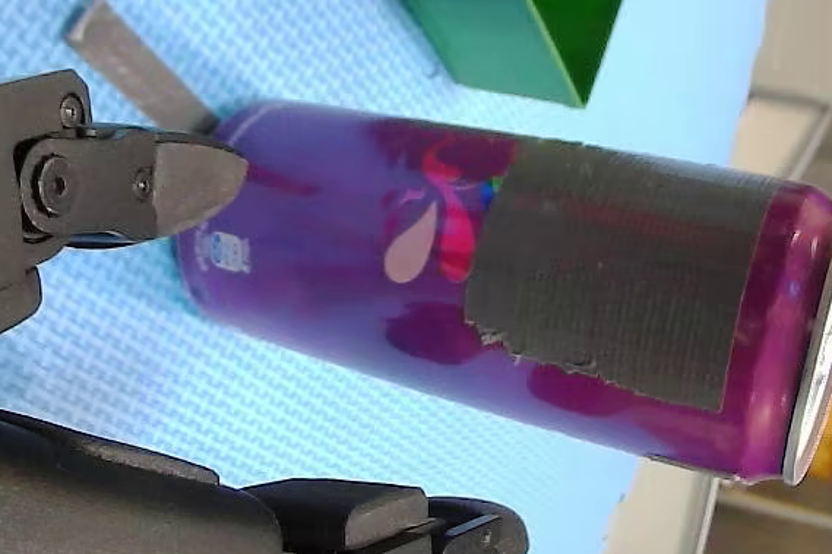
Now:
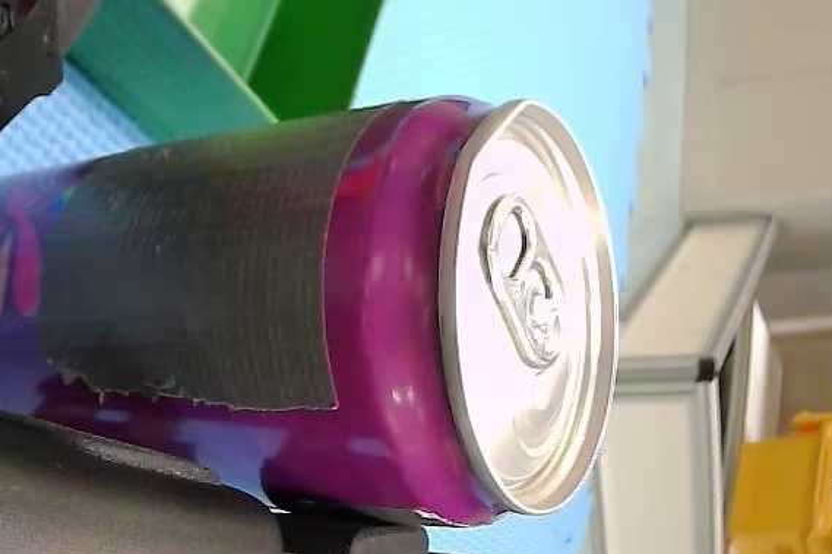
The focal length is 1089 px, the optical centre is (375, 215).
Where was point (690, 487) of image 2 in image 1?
hidden
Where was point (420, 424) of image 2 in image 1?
[768, 430]
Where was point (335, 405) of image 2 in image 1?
[719, 410]
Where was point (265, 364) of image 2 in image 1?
[676, 373]
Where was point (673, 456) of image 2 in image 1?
hidden
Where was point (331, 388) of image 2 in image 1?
[720, 399]
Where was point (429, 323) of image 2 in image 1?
[794, 370]
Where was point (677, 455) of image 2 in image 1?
hidden
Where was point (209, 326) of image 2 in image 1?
[638, 337]
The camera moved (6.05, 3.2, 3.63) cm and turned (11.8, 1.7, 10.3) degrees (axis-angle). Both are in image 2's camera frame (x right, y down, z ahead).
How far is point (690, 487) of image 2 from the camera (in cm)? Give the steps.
Match in image 1: hidden, so can't triangulate
Estimated depth ≈ 140.3 cm
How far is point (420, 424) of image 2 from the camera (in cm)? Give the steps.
Match in image 1: (768, 430)
Lens distortion: too large to triangulate
Estimated depth ≈ 11.1 cm
